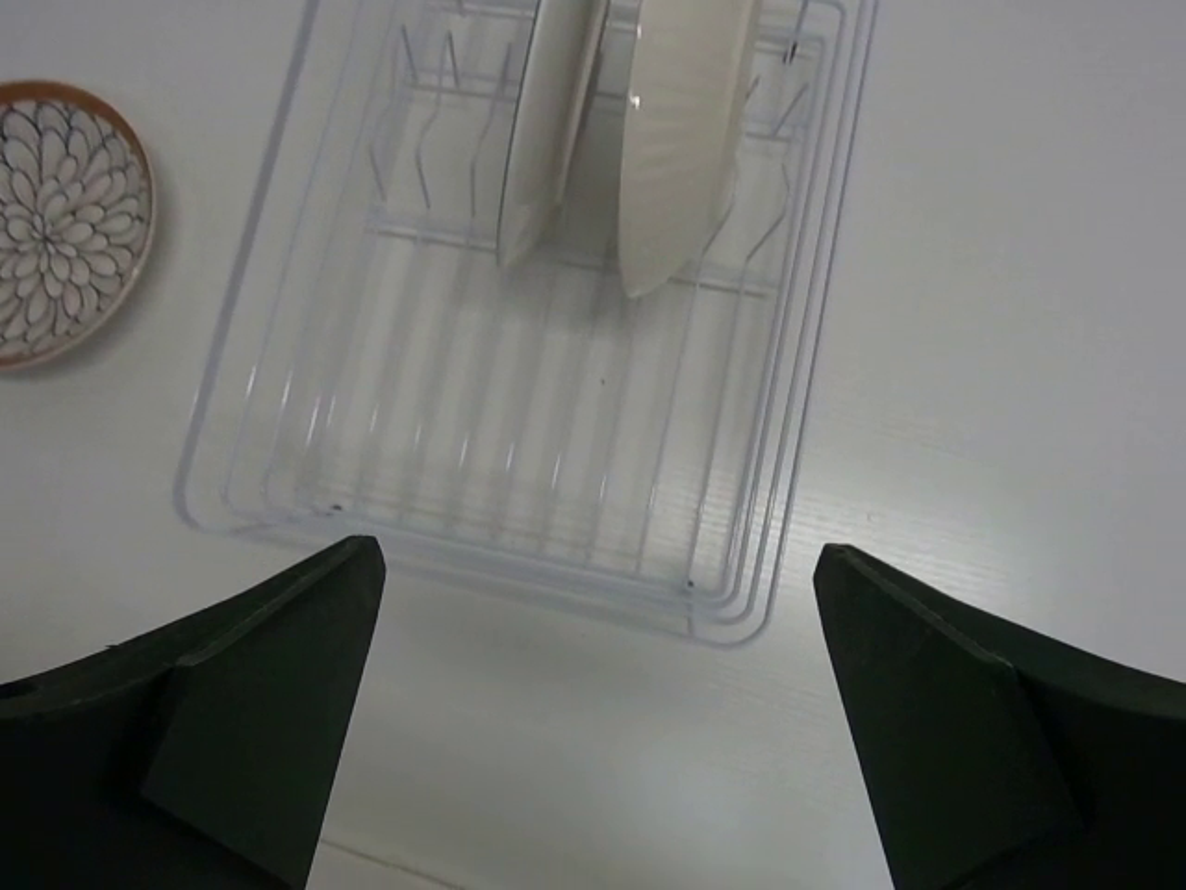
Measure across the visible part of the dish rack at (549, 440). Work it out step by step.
True size ≈ 39.4 cm
Opposite edges: (248, 230), (818, 327)
Size in pixels = sqrt((818 - 248)^2 + (327 - 230)^2) = 578 px
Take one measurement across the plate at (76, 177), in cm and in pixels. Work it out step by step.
True size ≈ 17.7 cm
Opposite edges: (76, 88), (76, 343)
Size in pixels = 343 - 88 = 255 px
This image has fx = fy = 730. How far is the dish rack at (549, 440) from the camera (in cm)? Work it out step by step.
Depth = focal length * true size / size in pixels = 730 * 39.4 / 578 = 49.8 cm
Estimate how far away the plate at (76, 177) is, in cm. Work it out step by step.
Depth = focal length * true size / size in pixels = 730 * 17.7 / 255 = 50.7 cm
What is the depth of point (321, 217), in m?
0.502
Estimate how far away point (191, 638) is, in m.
0.092
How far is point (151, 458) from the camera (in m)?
0.489
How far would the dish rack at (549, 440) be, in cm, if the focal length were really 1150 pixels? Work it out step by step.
Depth = focal length * true size / size in pixels = 1150 * 39.4 / 578 = 78.4 cm
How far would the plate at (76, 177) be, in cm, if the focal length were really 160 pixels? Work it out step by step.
Depth = focal length * true size / size in pixels = 160 * 17.7 / 255 = 11.1 cm
